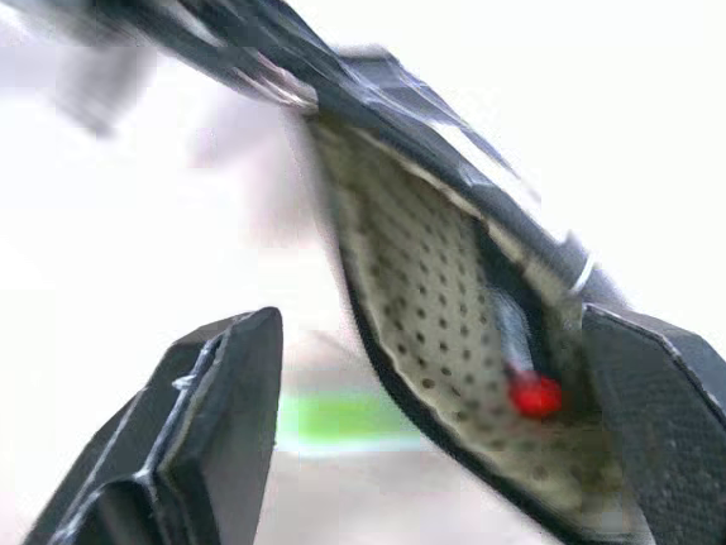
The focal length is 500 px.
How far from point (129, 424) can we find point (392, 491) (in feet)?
0.479

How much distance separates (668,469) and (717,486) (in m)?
0.010

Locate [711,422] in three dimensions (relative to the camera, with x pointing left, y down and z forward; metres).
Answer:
(-0.043, 0.019, 0.060)

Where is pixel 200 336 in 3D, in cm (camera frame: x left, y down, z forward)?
(2.6, 1.0, 7.9)

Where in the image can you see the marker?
[526, 367]

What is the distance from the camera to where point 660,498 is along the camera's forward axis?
73 mm

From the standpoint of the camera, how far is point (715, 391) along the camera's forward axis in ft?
0.207

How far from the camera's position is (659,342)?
7.3 centimetres

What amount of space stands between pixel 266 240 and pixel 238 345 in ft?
0.499

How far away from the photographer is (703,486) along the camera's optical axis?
6.3cm

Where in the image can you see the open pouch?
[420, 269]

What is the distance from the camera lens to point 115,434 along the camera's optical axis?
62 mm

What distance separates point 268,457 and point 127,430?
0.099ft

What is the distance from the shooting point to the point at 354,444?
0.638ft

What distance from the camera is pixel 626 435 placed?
0.268ft

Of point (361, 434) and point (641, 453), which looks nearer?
point (641, 453)

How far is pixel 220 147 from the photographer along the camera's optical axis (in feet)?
0.758
